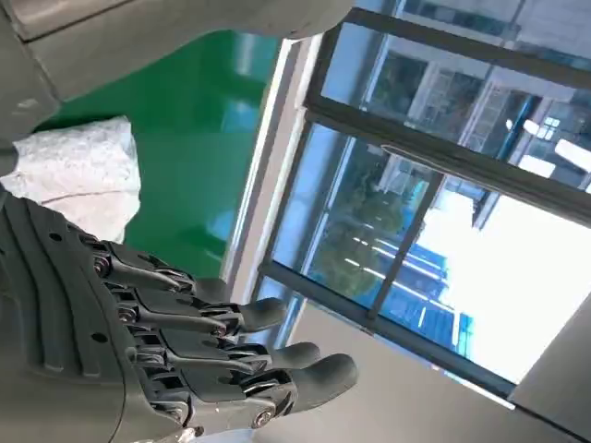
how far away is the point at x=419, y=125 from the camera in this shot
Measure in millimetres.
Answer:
Estimated at 2751 mm.
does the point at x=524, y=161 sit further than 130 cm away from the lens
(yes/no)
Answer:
Yes
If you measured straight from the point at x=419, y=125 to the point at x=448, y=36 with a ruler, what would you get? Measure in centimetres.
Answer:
They're about 56.0 cm apart.
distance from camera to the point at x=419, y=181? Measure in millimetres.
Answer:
Looks like 2858 mm.
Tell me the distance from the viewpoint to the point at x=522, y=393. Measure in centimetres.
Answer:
Its depth is about 278.8 cm.
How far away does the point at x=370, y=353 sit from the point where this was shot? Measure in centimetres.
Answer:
Estimated at 318.2 cm.
